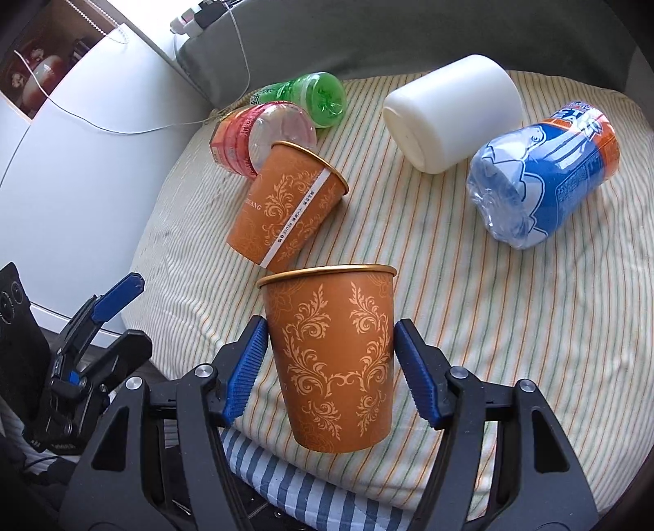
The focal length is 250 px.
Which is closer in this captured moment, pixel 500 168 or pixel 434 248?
pixel 500 168

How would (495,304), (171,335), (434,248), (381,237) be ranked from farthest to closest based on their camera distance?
1. (171,335)
2. (381,237)
3. (434,248)
4. (495,304)

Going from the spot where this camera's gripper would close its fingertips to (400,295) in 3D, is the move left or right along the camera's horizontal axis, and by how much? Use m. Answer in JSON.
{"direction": "right", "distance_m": 0.045}

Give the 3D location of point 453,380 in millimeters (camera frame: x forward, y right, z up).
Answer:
(70, 42, -41)

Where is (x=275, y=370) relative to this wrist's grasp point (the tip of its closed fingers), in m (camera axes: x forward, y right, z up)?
(0.045, -0.042, -0.047)

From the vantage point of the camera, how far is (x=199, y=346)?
0.217m

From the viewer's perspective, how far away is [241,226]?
167mm

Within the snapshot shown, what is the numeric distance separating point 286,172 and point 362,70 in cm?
28.6

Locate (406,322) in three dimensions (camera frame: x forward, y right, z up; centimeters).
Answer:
(10.9, 3.5, -2.9)

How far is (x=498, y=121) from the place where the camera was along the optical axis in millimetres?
125

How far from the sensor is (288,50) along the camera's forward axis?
0.303 meters

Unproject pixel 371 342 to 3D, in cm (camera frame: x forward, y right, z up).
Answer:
(9.8, 1.7, -3.4)

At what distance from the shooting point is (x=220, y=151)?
0.747 feet

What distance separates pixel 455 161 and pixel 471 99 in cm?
4.6

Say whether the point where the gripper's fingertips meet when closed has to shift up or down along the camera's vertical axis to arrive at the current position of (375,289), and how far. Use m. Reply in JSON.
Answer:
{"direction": "up", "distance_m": 0.024}

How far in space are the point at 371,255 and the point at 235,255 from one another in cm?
14.0

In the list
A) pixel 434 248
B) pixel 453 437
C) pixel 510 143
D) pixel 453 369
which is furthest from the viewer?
pixel 434 248

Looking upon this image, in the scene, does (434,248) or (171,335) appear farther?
(171,335)

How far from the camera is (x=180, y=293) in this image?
0.264 metres

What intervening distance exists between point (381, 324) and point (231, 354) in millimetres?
62

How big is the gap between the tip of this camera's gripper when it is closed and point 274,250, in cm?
7.0

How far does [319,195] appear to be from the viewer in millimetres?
169

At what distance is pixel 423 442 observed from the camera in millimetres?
112

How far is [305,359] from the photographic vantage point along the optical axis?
0.096 m

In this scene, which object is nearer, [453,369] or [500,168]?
[453,369]

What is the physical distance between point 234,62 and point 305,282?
485 mm

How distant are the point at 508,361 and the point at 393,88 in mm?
295
